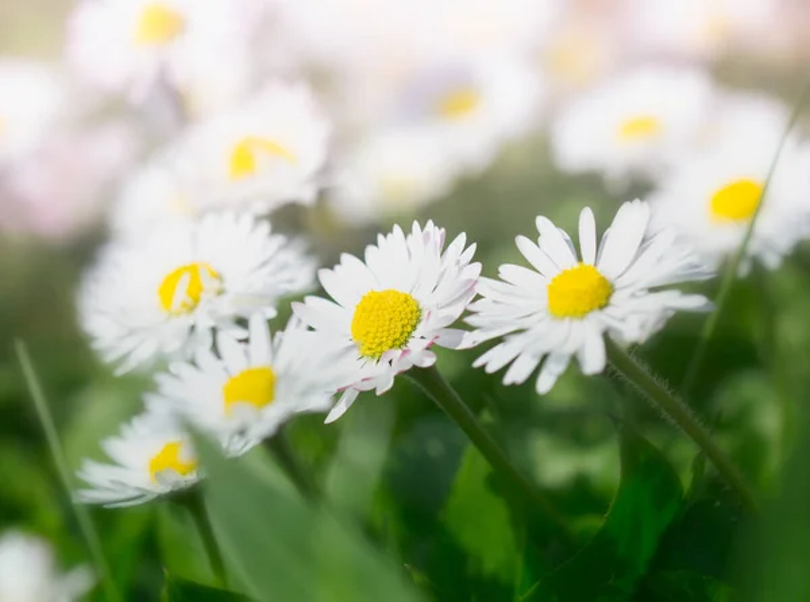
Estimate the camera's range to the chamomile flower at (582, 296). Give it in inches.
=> Depth: 6.8 in.
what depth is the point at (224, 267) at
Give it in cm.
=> 21.0 cm, roughly.
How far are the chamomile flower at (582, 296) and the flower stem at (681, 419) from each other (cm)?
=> About 1.7 cm, straight-line.
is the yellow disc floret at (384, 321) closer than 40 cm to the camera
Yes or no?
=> Yes.
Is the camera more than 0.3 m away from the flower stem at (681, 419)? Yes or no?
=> No.
